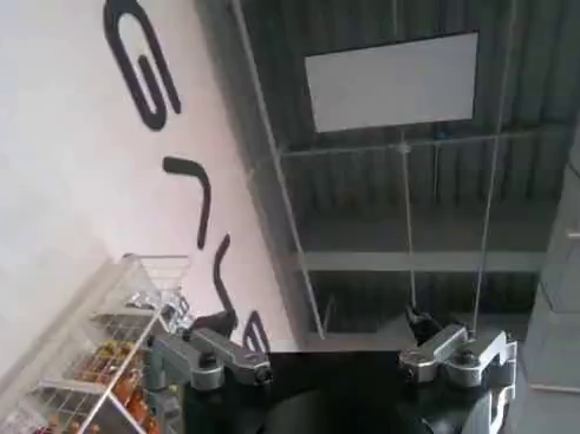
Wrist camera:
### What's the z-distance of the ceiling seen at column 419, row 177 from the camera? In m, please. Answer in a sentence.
The z-distance from the camera to the ceiling seen at column 419, row 177 is 3.727 m.

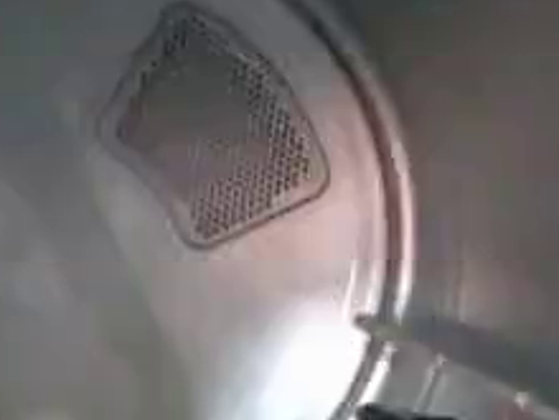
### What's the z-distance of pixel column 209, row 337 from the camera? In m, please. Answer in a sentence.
The z-distance from the camera to pixel column 209, row 337 is 0.850 m.

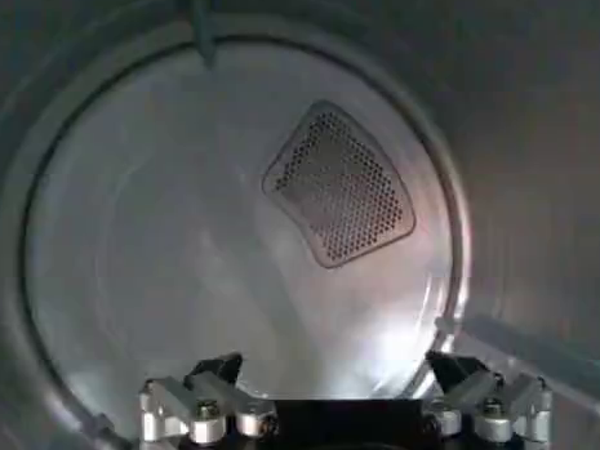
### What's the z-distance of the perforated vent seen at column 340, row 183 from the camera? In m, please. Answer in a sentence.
The z-distance from the camera to the perforated vent seen at column 340, row 183 is 0.604 m.

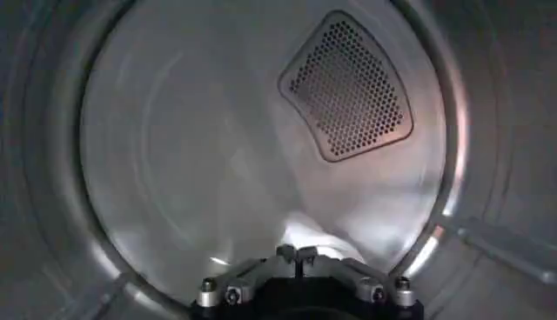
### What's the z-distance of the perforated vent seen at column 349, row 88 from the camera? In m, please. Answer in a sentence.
The z-distance from the camera to the perforated vent seen at column 349, row 88 is 0.439 m.

